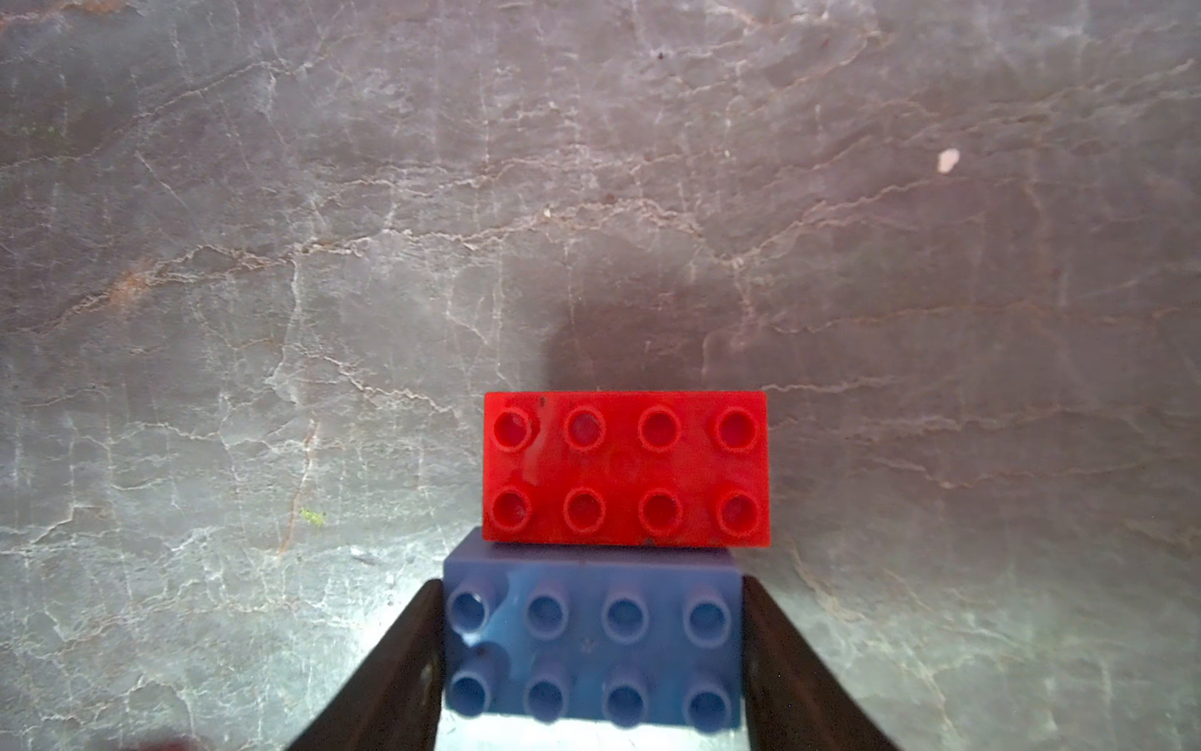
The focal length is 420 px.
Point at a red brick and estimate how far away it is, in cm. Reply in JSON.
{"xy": [625, 467], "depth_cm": 9.2}
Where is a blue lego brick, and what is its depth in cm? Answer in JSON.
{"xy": [592, 643], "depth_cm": 8.5}
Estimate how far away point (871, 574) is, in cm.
12.4
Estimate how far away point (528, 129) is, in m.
0.138
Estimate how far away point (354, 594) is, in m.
0.135
